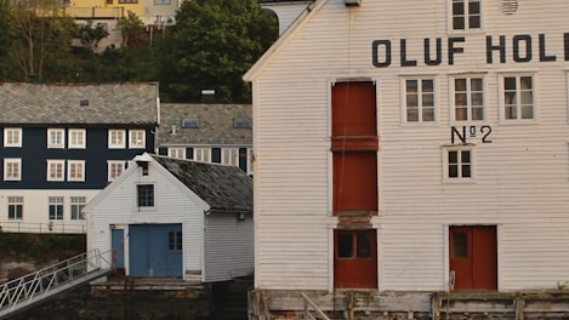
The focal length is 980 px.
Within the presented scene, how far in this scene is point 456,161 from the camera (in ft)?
92.1

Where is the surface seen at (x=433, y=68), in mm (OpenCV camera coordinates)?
(4354, -2671, 28463)

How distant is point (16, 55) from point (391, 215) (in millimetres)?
56011

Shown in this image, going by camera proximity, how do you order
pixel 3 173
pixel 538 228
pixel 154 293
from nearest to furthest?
pixel 538 228 < pixel 154 293 < pixel 3 173

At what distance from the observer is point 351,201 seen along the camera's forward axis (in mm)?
28618

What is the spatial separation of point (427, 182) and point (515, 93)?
3.58m

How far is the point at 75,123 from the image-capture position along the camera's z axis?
5759 centimetres

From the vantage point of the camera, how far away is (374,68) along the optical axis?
94.2 ft

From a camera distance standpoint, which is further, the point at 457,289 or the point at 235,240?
the point at 235,240

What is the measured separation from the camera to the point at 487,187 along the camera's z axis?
27.9 meters

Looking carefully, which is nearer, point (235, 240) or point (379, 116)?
point (379, 116)

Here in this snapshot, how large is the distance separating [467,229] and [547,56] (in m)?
5.48

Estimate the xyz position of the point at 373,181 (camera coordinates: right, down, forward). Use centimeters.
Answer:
(259, 62, 2861)

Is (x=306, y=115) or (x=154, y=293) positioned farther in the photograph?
(x=154, y=293)

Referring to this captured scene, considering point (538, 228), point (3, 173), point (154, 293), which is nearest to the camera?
point (538, 228)

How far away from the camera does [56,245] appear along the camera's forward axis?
52.3 meters

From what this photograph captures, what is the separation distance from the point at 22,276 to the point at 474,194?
89.1ft

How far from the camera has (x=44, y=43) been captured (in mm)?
77945

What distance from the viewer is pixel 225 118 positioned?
203ft

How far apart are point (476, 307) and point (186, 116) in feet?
120

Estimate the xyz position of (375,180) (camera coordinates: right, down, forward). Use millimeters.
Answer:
(2664, 584, 28597)

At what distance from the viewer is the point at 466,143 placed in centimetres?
2798

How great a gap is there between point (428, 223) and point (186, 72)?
4505cm
